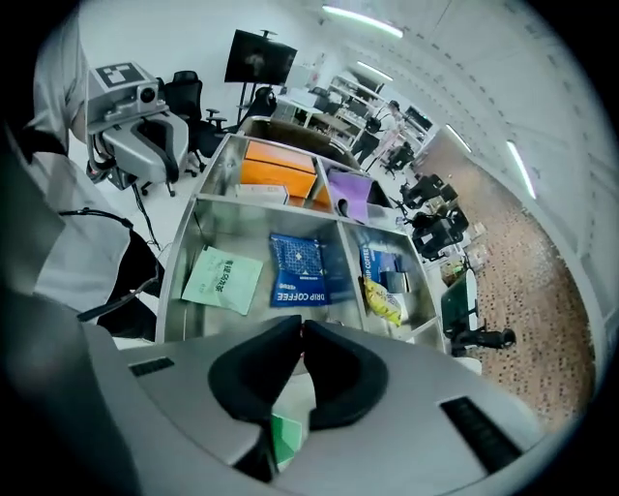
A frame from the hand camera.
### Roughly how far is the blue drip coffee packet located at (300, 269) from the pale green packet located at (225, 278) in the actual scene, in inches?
They're about 4.7 inches apart.

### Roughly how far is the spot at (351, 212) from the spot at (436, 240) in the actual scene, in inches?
They're about 82.4 inches apart.

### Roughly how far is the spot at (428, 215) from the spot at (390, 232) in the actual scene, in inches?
They're about 83.4 inches apart.

